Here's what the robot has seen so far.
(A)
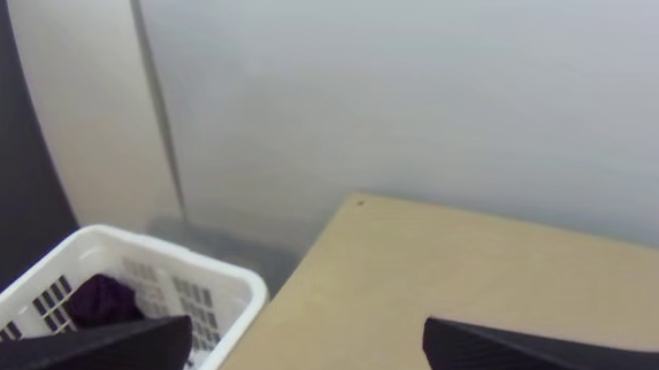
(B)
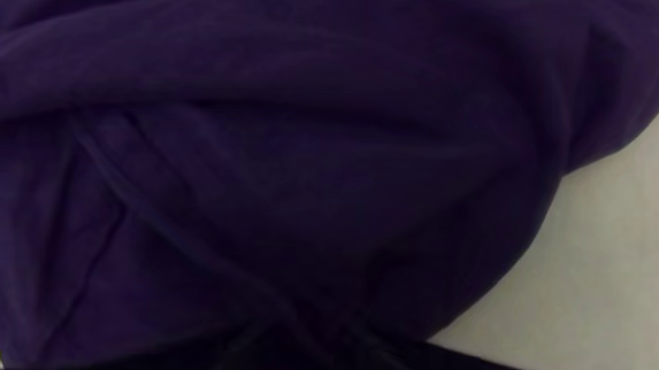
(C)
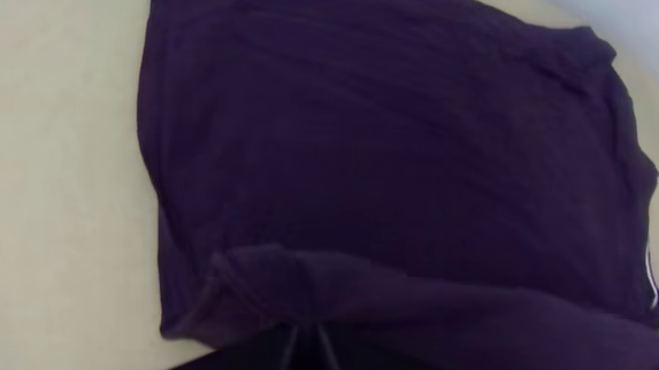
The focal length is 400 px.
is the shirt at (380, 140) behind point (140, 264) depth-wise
Yes
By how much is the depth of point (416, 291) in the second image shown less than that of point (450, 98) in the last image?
19.4 cm
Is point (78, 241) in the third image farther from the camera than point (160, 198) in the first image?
No
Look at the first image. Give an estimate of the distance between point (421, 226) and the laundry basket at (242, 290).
Approx. 25.2 cm
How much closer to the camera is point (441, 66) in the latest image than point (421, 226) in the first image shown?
19.4 cm
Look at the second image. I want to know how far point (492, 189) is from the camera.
Approx. 13.7 cm
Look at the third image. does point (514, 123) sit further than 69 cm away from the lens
No
